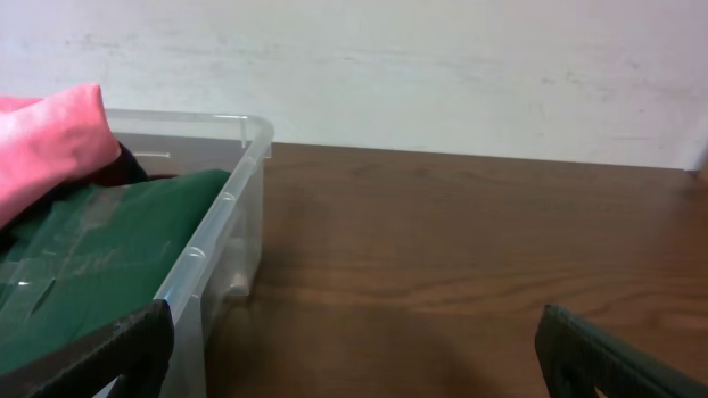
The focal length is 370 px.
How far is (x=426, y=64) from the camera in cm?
55.6

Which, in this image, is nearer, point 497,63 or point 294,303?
point 294,303

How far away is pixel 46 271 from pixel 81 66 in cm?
54.0

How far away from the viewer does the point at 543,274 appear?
0.378 metres

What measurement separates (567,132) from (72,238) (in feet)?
2.167

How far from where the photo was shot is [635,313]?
1.109 ft

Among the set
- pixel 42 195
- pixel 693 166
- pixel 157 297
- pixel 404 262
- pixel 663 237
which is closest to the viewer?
pixel 157 297

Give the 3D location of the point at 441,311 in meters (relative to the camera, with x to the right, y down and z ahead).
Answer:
(0.078, 0.100, 0.329)

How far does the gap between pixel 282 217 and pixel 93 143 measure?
235mm

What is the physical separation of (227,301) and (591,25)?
0.600m

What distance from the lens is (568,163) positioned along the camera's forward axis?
2.062 ft

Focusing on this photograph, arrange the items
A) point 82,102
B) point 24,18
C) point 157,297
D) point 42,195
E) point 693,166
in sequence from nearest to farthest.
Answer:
1. point 157,297
2. point 42,195
3. point 82,102
4. point 24,18
5. point 693,166

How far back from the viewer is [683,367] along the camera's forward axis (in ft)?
0.952

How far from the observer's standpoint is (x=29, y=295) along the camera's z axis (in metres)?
0.165

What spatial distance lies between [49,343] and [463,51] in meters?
0.564

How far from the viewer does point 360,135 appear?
61.9 centimetres

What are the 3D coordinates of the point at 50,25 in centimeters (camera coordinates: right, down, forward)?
(-44.8, -25.7, 54.0)

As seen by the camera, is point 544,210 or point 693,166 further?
point 693,166

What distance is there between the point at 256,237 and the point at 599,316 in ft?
1.052

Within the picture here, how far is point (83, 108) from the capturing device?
0.224 m

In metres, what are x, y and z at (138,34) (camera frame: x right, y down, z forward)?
(-0.321, -0.245, 0.543)

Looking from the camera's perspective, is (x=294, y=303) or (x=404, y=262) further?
(x=404, y=262)

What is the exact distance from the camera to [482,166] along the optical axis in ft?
1.957
